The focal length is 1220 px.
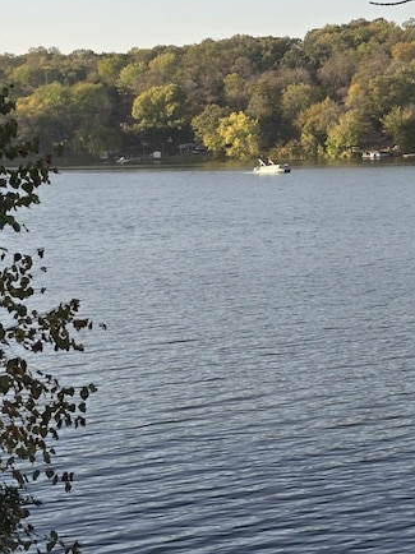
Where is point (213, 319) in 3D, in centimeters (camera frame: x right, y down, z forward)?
(27, 177, 5054)

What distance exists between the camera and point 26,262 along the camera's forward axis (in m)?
13.8

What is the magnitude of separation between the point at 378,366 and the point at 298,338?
20.3 ft

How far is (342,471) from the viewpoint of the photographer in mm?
27543

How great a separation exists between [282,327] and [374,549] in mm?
25599

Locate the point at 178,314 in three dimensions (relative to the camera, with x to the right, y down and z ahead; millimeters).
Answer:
(-1251, 1612, 52418)

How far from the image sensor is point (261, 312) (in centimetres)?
5216

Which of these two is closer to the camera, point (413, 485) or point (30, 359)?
point (413, 485)

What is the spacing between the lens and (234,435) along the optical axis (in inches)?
1228

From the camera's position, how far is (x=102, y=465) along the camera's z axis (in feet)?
94.2

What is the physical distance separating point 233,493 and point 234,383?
11.2 metres

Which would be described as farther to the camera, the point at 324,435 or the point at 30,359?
the point at 30,359

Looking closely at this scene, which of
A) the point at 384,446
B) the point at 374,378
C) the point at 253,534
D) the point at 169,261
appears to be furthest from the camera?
the point at 169,261

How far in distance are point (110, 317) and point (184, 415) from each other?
1924cm

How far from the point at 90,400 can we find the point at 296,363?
26.0 feet

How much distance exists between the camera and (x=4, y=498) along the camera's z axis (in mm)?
14100

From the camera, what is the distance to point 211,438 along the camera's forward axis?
3105 cm

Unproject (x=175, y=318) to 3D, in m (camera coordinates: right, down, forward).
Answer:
(-1.33, 1.74, 51.36)

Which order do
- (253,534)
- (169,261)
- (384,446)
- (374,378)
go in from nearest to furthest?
(253,534), (384,446), (374,378), (169,261)

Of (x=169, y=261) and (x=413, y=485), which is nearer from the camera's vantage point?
(x=413, y=485)

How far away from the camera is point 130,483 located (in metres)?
27.2

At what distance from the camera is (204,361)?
135 feet

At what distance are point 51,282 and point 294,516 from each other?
41.5m
